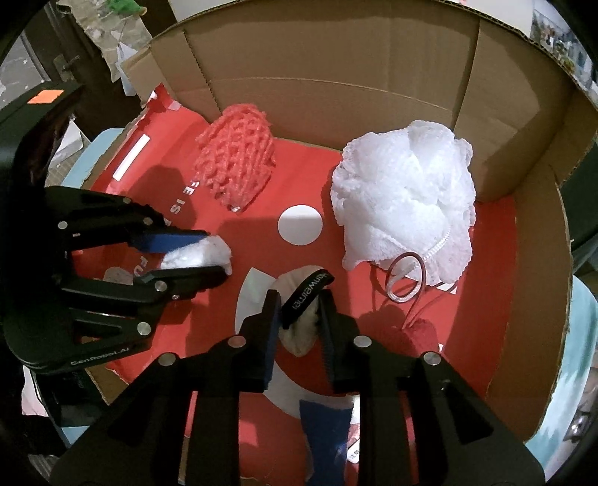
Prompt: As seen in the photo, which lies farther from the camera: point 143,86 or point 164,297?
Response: Point 143,86.

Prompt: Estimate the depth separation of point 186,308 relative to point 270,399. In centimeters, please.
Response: ~3.3 cm.

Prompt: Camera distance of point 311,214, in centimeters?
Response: ~16.6 cm.

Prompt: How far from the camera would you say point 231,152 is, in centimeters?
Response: ~14.4 cm.

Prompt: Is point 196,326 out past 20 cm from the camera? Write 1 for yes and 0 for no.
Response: 0

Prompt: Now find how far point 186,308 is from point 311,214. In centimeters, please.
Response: ~11.4 cm.

